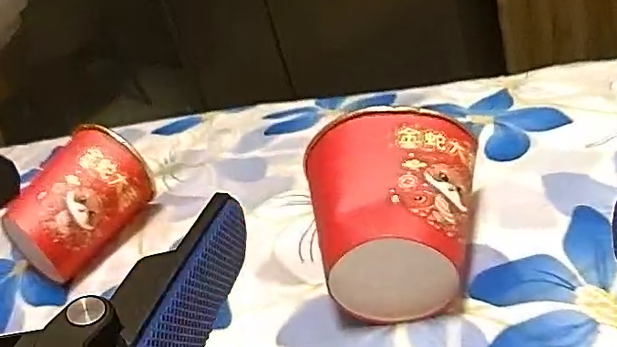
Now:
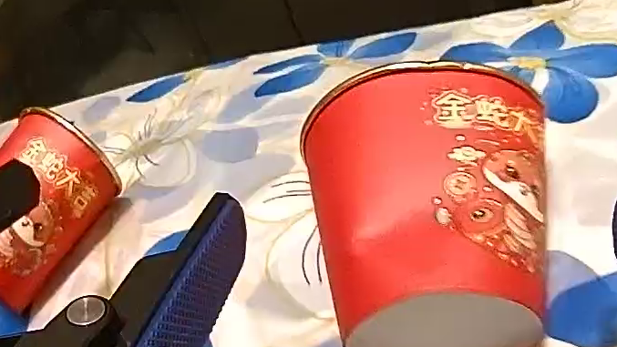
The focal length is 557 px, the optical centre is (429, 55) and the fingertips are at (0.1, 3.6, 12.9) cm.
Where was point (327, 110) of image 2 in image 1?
[325, 136]
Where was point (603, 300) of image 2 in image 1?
[513, 276]
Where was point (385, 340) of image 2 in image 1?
[359, 291]
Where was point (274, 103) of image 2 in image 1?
[280, 141]
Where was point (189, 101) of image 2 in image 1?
[207, 136]
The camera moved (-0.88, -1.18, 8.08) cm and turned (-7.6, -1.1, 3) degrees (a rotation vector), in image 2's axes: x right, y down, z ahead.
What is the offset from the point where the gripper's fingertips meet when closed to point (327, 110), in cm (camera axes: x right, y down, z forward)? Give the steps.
Match in image 1: (325, 136)
Lens distortion: small
With the camera's turn undone = (325, 136) rotated by (7.6, 1.1, -3) degrees = (340, 66)
Parallax in y = 66 - 110 = -44 px
Pixels from centre = 66 - 55 = 11 px
Depth = (focal length * move down - pixels from centre * move ahead) / parallax = (557 * (-1.18) - 11 * 8.08) / (-44) = (-657.26 - 88.88) / (-44) = -746.14 / (-44) = 17.0 cm
Right of the camera = (x - centre x) * depth / focal length = (327 - 429) * 17.0 / 557 = -3.1 cm
Down from the camera = (y - centre y) * depth / focal length = (110 - 55) * 17.0 / 557 = 1.7 cm
From the fingertips = (right, down, depth) - fingertips = (-3.1, 1.7, 17.0) - (0.1, 3.6, 12.9) = (-3.2, -1.9, 4.1) cm
Between the fingers? no
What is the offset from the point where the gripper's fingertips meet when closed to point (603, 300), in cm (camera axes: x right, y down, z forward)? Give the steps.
Match in image 1: (513, 276)
Lens distortion: significant, but it mostly cancels in the depth
With the camera's turn undone = (513, 276) rotated by (7.6, 1.1, -3) degrees = (529, 190)
Parallax in y = 190 - 300 = -110 px
Pixels from centre = 190 - 55 = 135 px
Depth = (focal length * move down - pixels from centre * move ahead) / parallax = (557 * (-1.18) - 135 * 8.08) / (-110) = (-657.26 - 1090.8) / (-110) = -1748.06 / (-110) = 15.9 cm
Right of the camera ~ 5.6 cm
Down from the camera ~ 7.8 cm
From the fingertips = (right, down, depth) - fingertips = (5.6, 7.8, 15.9) - (0.1, 3.6, 12.9) = (5.5, 4.2, 3.0) cm
Between the fingers? no
